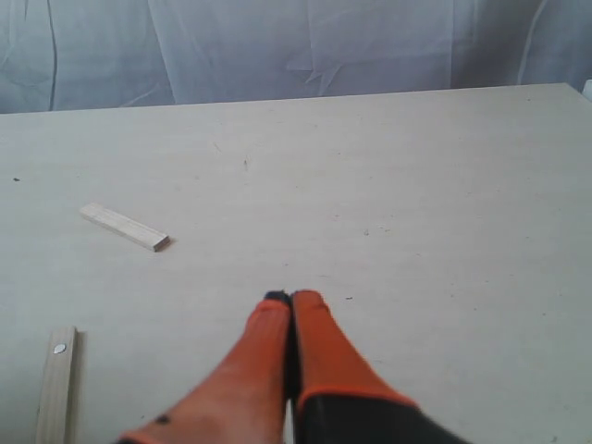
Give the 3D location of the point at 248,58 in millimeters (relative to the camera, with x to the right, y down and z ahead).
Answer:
(-76, -239, 752)

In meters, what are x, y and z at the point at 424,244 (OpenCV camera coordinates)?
(0.111, 0.035, 0.394)

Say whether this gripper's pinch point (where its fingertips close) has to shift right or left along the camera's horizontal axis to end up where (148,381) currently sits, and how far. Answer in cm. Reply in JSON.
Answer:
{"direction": "left", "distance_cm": 9.6}

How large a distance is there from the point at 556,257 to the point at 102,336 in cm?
35.7

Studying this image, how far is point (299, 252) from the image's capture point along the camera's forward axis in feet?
1.299

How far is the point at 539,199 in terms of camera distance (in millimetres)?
435

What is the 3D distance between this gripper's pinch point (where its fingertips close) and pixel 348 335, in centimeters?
21.4

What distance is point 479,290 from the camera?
347 mm

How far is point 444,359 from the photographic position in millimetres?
301

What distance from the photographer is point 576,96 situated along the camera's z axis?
61.5cm

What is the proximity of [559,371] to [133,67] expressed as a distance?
741mm

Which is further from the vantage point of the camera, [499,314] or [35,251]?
[35,251]

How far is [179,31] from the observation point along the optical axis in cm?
73.8

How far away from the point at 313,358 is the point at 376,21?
699 mm

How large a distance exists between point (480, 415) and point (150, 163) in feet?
1.411

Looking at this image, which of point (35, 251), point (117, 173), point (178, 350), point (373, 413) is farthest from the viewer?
point (117, 173)

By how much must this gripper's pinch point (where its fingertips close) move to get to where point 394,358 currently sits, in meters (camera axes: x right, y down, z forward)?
(0.067, 0.071, 0.184)

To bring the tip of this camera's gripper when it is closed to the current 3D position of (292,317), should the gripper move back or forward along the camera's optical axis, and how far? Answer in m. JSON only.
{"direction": "back", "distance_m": 0.020}

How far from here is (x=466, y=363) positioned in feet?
0.978

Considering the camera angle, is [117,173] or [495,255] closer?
[495,255]

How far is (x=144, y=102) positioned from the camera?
0.818m

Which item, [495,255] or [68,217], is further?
[68,217]

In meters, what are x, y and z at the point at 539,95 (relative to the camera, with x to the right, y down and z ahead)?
(0.332, -0.147, 0.625)

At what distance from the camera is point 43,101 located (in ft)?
2.758

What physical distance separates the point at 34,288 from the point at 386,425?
1.297 ft

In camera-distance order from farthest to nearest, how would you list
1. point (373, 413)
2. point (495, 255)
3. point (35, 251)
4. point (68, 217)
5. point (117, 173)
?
point (117, 173) > point (68, 217) > point (35, 251) > point (495, 255) > point (373, 413)

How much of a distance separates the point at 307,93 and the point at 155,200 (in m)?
0.388
